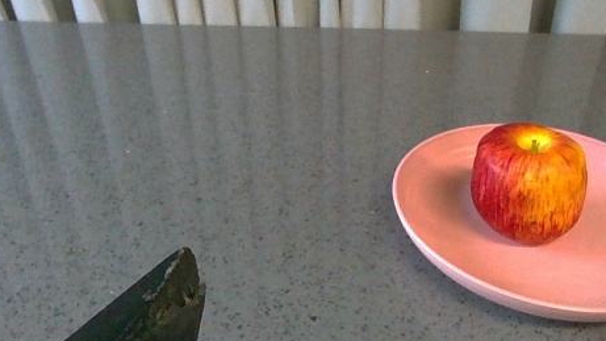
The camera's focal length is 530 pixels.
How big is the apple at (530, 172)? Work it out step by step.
Physical size: about 7.4 cm
Opposite edges: (517, 241), (540, 125)
Apparent size = sqrt((540 - 517)^2 + (241 - 125)^2) = 118 px
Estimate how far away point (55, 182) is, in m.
0.392
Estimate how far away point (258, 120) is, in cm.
48.5
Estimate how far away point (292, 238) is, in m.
0.340
